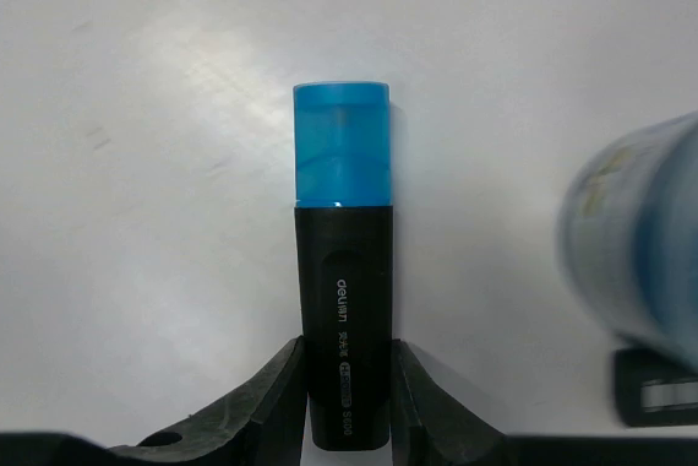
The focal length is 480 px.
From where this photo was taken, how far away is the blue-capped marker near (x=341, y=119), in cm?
12.5 centimeters
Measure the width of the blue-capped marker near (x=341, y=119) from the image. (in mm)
26 millimeters
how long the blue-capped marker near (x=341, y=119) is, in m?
0.102 meters
